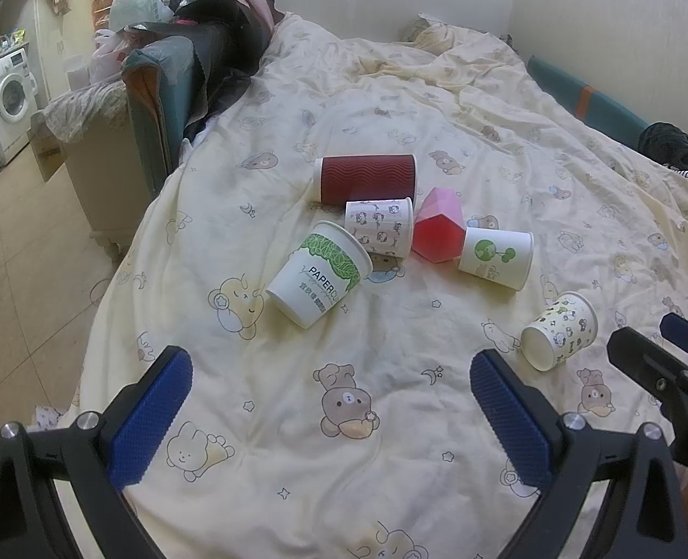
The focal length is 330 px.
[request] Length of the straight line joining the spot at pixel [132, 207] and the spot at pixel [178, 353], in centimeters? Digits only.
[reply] 86.2
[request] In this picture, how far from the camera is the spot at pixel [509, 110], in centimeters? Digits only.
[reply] 80.4
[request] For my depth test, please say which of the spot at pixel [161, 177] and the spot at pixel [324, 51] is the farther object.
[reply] spot at pixel [324, 51]
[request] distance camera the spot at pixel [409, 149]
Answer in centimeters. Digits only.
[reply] 56.2
